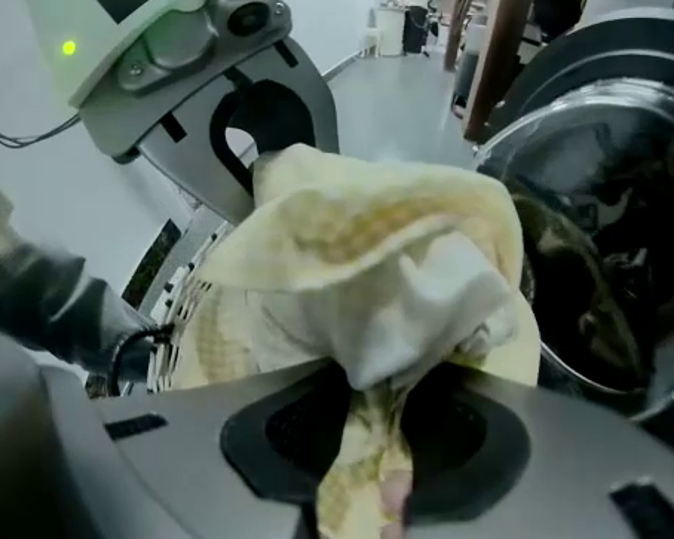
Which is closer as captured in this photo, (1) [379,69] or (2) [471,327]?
(2) [471,327]

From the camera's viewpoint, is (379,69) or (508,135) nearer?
(508,135)

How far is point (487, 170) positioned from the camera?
0.567ft

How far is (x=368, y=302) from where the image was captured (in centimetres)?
9.3

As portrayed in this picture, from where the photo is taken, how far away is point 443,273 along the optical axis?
8.1 cm

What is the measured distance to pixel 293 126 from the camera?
11.3cm

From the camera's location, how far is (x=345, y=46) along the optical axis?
6.727 feet

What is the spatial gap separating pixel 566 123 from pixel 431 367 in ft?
0.705

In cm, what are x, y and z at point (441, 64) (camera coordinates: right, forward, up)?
(130.6, 208.2, 278.1)

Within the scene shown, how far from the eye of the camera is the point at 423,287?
0.082 m

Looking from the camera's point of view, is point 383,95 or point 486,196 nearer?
point 486,196

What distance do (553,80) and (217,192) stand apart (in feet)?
1.031

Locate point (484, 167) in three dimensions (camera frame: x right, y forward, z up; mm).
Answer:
(142, 174, 100)

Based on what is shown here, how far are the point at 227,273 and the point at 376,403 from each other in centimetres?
9.2

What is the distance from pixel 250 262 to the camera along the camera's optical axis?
0.097m

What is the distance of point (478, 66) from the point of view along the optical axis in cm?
74.3

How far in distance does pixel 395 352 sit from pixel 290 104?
0.435 feet
